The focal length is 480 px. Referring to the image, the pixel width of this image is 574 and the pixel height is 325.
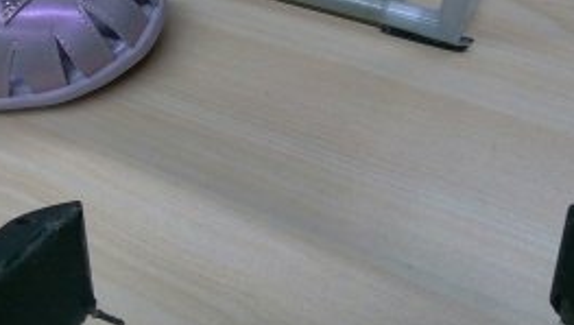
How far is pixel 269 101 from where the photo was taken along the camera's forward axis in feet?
0.659

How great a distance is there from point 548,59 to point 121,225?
187 millimetres

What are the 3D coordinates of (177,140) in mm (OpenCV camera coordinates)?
(-44, -9, 192)

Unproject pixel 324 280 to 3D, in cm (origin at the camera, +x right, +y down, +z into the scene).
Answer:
(1.2, 3.9, 15.7)

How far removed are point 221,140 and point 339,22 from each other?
0.271 ft

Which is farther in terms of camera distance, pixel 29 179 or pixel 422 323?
pixel 29 179

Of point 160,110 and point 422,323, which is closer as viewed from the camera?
point 422,323

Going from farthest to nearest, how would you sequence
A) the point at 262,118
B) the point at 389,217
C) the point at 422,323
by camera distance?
the point at 262,118
the point at 389,217
the point at 422,323

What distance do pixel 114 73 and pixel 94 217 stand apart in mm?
64

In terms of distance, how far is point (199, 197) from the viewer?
0.177 m

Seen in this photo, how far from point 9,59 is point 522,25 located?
0.714 feet

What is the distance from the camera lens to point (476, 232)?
0.534 ft

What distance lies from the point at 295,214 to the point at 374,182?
32mm

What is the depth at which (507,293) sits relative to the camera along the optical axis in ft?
0.494

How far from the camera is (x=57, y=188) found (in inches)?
7.20

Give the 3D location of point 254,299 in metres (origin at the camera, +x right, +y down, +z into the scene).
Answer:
(-0.011, 0.045, 0.154)

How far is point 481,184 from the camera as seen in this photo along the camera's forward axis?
17.3 cm

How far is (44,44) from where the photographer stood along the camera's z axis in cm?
18.7

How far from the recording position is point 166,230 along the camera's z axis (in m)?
0.170

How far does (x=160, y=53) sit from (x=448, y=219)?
0.476 ft

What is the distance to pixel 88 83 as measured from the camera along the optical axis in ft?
0.652

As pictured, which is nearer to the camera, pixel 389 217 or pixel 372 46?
pixel 389 217

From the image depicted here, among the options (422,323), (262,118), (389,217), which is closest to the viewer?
(422,323)
